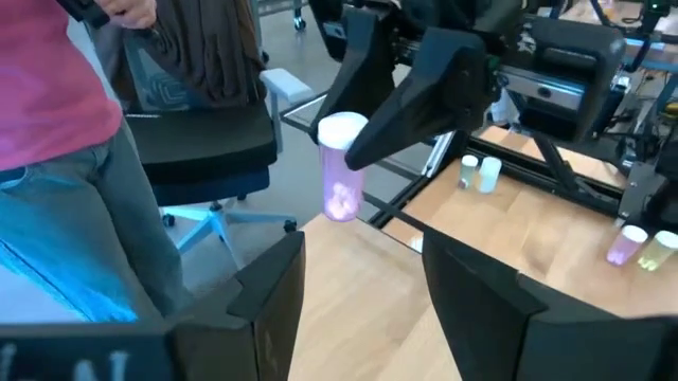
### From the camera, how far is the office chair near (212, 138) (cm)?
Around 116.7 centimeters

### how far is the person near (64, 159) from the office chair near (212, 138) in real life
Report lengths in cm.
Around 52.2 centimeters

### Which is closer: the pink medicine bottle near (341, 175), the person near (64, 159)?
The pink medicine bottle

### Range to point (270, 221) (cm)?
Around 164.8 centimeters

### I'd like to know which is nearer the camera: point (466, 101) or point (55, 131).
Point (466, 101)

